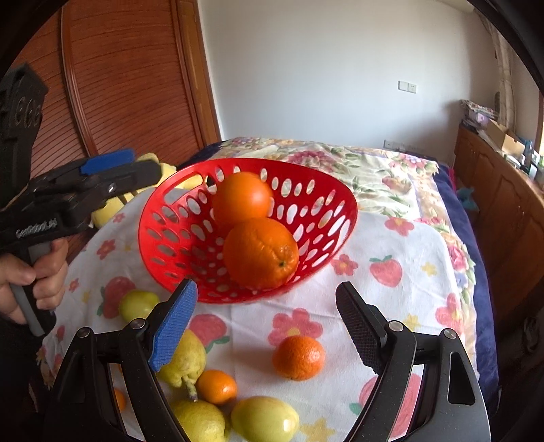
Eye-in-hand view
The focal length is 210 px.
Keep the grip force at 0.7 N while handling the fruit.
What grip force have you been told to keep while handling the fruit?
0.7 N
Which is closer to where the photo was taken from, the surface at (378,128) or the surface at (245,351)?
The surface at (245,351).
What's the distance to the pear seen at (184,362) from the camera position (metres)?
0.135 m.
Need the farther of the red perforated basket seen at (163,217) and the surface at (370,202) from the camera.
The surface at (370,202).
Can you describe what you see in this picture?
A red perforated basket holds two orange fruits on a patterned cloth, with more orange and yellow-green fruits around it, a hand holding a black gripper device at the left, and wooden furniture in the background.
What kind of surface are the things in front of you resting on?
A white cloth with a fruit and flower print
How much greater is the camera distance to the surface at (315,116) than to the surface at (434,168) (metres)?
0.875 m.
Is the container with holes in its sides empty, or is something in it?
It has orange fruits in it
